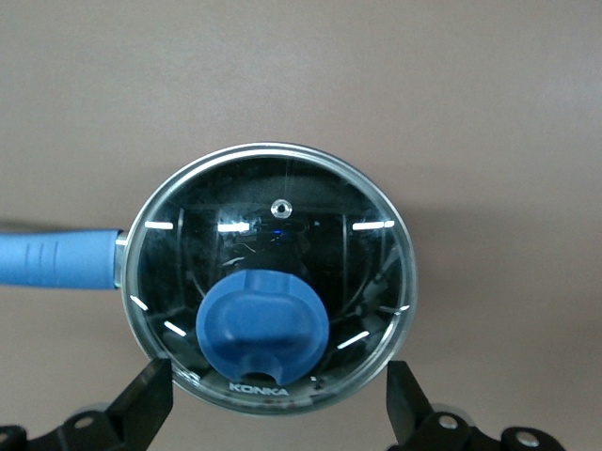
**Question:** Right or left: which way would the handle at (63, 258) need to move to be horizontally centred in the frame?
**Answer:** right

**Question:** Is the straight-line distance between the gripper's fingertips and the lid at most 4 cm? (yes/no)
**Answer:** yes

